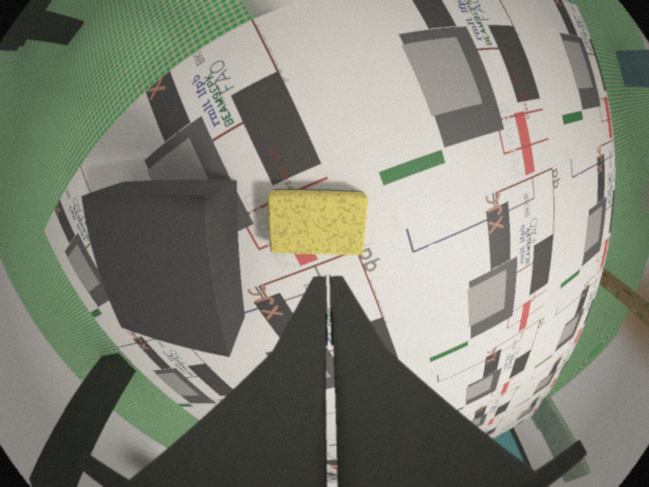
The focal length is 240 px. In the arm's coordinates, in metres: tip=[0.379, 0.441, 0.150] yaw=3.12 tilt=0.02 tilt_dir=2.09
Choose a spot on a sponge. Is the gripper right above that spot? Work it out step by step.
Sponge: pixel (317, 221)
Where the gripper would land: (325, 217)
Offset right in the picture ~ -0.006 m
Offset up in the picture ~ -0.003 m
Picture right, in the arm's axes = (cos(yaw), sin(yaw)) = (cos(3.12), sin(3.12)) = (-1.000, 0.022)
Picture up, in the arm's axes = (-sin(yaw), cos(yaw)) = (-0.022, -1.000)
Move = offset right * picture right + offset up * picture up = -0.006 * (-1.000, 0.022) + (-0.003) * (-0.022, -1.000) = (0.006, 0.003) m
Goal = tip + move = (0.379, 0.441) + (0.006, 0.003) = (0.385, 0.444) m
Length of the move = sqrt(0.006**2 + 0.003**2) = 0.007 m
Lined up (within 0.02 m)? 0.007 < 0.02, so yes
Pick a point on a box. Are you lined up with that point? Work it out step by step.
Box: pixel (170, 259)
Where the gripper would land: (325, 217)
Offset right in the picture ~ -0.129 m
Offset up in the picture ~ -0.015 m
Picture right, in the arm's axes = (cos(yaw), sin(yaw)) = (cos(3.12), sin(3.12)) = (-1.000, 0.022)
Picture up, in the arm's axes = (-sin(yaw), cos(yaw)) = (-0.022, -1.000)
Move = offset right * picture right + offset up * picture up = -0.129 * (-1.000, 0.022) + (-0.015) * (-0.022, -1.000) = (0.129, 0.012) m
Goal = tip + move = (0.379, 0.441) + (0.129, 0.012) = (0.508, 0.453) m
Length of the move = sqrt(0.129**2 + 0.012**2) = 0.130 m
Lined up (within 0.02 m)? 0.130 >= 0.02, so no
